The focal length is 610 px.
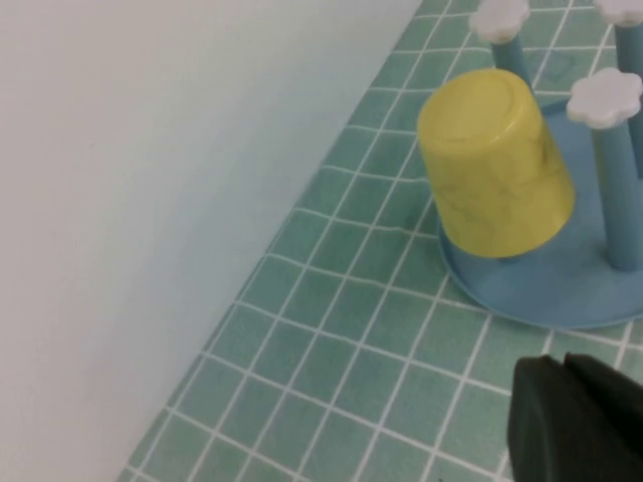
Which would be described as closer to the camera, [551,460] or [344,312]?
[551,460]

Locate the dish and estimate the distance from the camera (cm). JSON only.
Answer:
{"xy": [563, 291], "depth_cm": 37.0}

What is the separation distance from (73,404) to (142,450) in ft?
0.240

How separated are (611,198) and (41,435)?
1.254ft

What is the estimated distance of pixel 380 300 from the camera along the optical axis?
0.429 m

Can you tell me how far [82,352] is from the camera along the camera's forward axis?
41.9 centimetres

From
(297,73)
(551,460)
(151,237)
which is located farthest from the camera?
(297,73)

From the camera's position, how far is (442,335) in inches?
15.41

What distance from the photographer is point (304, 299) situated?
18.06 inches

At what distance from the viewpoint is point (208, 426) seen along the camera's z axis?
440 millimetres

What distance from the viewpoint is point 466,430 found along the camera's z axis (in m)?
0.353

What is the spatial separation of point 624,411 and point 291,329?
367 mm

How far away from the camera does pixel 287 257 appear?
490mm

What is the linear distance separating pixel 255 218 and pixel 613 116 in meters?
0.288

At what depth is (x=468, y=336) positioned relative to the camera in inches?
15.08

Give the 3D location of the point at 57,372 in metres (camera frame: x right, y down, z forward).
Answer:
(-0.176, 0.082, 0.410)

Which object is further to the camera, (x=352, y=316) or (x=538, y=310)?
(x=352, y=316)

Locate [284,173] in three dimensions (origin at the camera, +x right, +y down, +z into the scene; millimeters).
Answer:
(-31, -62, 500)
